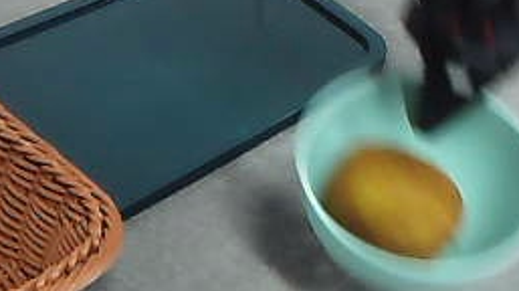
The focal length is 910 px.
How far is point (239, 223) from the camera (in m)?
0.50
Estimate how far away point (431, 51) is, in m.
0.45
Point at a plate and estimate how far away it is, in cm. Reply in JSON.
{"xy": [174, 59], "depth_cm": 57.4}
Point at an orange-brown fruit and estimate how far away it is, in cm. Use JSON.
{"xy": [394, 199], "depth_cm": 45.8}
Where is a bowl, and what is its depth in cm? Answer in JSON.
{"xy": [515, 180], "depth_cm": 47.8}
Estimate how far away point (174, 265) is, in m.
0.48
